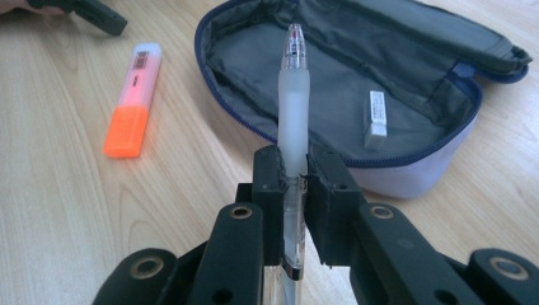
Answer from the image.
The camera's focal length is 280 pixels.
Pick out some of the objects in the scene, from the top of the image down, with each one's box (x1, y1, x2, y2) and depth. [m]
1. blue pencil case: [194, 0, 531, 198]; 0.228 m
2. orange highlighter: [103, 43, 161, 158]; 0.199 m
3. white eraser: [364, 90, 388, 150]; 0.185 m

